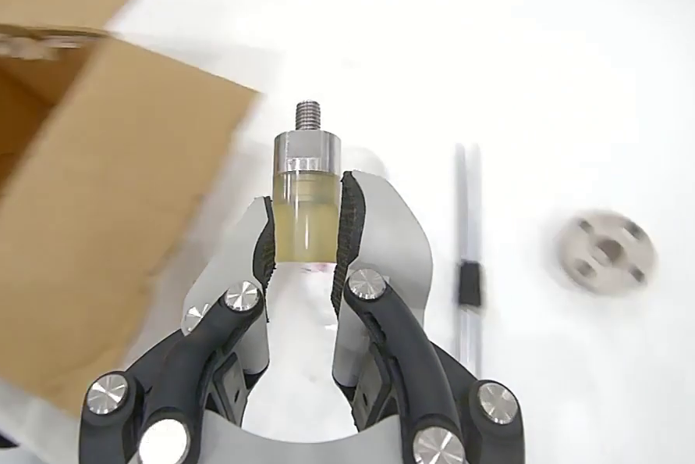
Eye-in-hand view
What gripper opening do I need for the round metal flange at x=604, y=249? Say it as you would aloud. Answer: Sixty-two millimetres
i need the depth for the round metal flange at x=604, y=249
Say it as you would aloud. Answer: Two hundred fifty-one millimetres
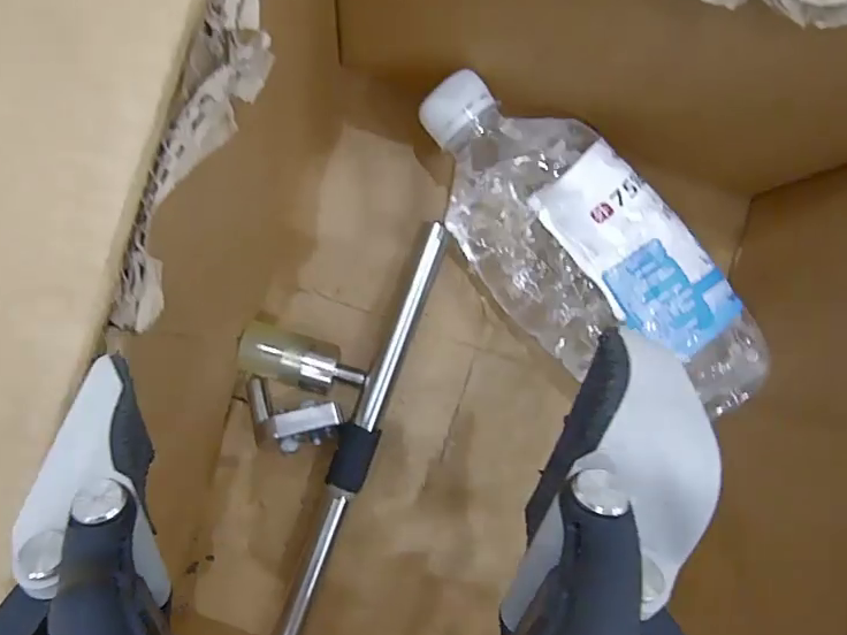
What gripper opening do I need for the label at x=620, y=232? Say it as you would aloud. Answer: Forty-one millimetres
i need the depth for the label at x=620, y=232
Say it as you would aloud. Answer: Two hundred twenty-one millimetres
